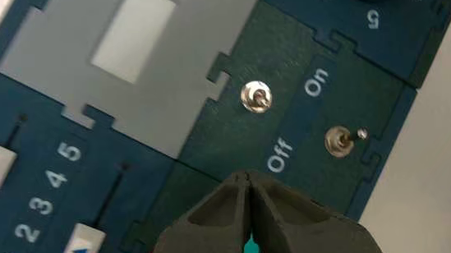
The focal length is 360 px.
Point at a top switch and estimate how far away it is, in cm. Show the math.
Location: (256, 96)
Edges: (256, 80), (256, 112)
Apparent span = 112 - 80 = 32 px
Real span ≈ 1.7 cm
Depth = focal length × real span / apparent span = 360 × 1.7 / 32 = 19.1 cm
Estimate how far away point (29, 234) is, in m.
0.18
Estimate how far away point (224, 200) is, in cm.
10.5
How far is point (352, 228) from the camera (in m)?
0.09
